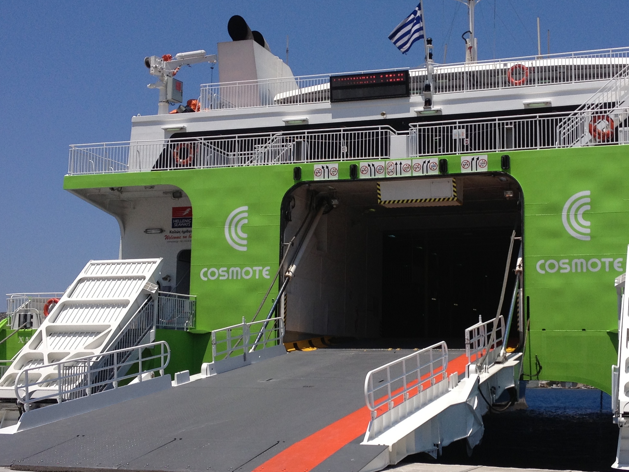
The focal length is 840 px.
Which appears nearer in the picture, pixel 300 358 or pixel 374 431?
pixel 374 431

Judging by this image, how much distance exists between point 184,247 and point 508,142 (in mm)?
8404

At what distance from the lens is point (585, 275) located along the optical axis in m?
16.0

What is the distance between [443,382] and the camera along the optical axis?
501 inches

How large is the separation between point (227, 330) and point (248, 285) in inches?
100

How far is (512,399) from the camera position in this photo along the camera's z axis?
15.8m

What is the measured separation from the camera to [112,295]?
17.0 meters

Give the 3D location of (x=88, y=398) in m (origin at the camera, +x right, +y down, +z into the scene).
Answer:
(-3.62, 2.63, 13.95)

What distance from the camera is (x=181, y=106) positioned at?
23652mm

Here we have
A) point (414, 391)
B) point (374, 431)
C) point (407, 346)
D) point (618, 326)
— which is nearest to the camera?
point (374, 431)

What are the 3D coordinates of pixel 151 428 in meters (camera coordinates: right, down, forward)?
(-2.29, 2.72, 12.12)

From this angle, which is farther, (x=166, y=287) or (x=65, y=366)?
(x=166, y=287)

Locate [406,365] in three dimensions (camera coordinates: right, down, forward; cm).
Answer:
(180, 253, 1635)

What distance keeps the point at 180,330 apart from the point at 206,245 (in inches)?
79.5

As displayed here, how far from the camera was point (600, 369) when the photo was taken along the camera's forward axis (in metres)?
15.6

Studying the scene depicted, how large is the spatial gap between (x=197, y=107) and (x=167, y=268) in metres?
4.78

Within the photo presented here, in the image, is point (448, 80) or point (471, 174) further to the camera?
point (448, 80)

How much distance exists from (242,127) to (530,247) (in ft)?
28.4

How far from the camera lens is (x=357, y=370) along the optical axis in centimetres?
1580

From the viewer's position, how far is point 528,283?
16399 mm

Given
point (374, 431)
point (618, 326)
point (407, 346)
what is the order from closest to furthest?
1. point (374, 431)
2. point (618, 326)
3. point (407, 346)

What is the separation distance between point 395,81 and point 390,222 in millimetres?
6655

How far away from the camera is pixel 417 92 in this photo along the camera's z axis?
2178 centimetres
